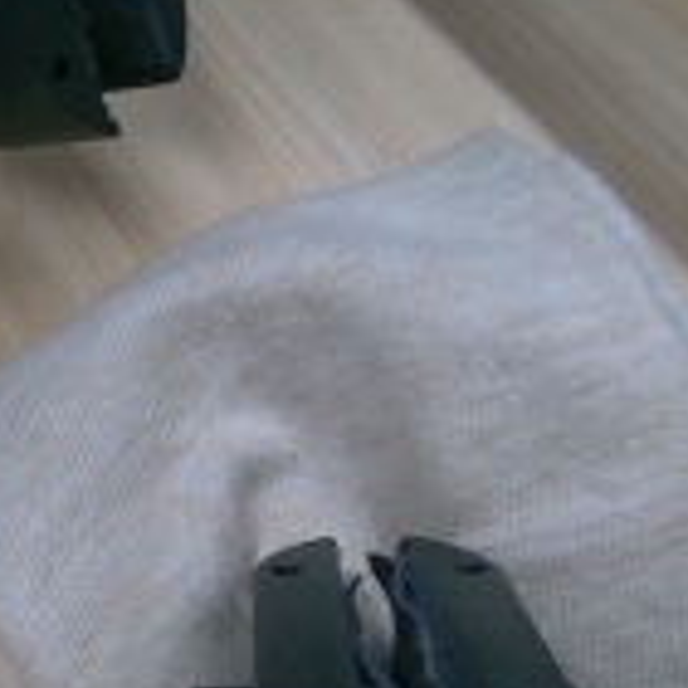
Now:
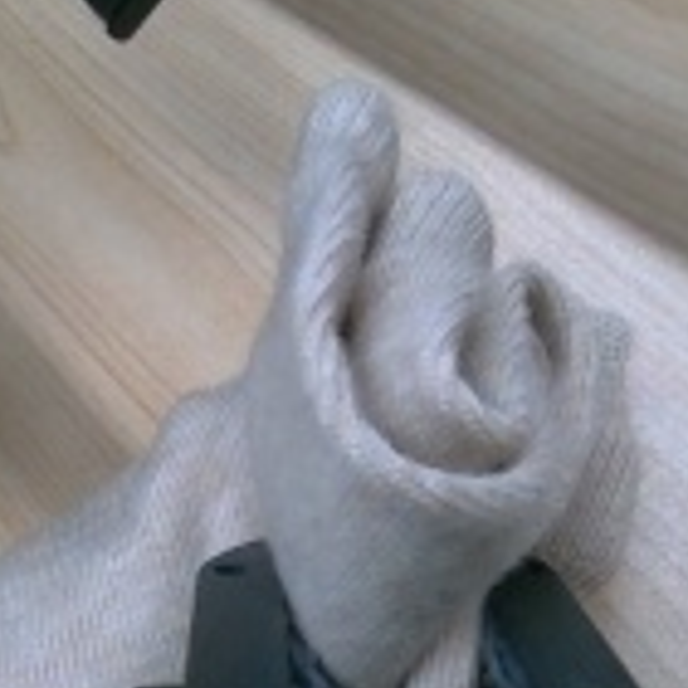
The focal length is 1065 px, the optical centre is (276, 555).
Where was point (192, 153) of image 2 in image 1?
[265, 81]
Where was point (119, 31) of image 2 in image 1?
moved
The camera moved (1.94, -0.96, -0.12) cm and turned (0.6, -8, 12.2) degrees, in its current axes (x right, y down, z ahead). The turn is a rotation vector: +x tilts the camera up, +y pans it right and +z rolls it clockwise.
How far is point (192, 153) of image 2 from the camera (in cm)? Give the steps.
Same point in image 1: (265, 81)
Lens distortion: small
Corrected for the turn = (265, 81) rotated by (-0.6, 8, -12.2) degrees = (314, 91)
Parallax in x = 314 − 192 = 122 px
Pixels from centre = 314 − 276 = 38 px
Depth = (focal length × move right − pixels from centre × move ahead) ÷ parallax = (1065 × 1.94 − 38 × (-0.12)) ÷ 122 = (2066.1 − (-4.56)) ÷ 122 = 2070.66 ÷ 122 = 17.0 cm
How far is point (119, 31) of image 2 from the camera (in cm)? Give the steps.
Same point in image 1: it moved, so can't triangulate
Depth ≈ 10.5 cm
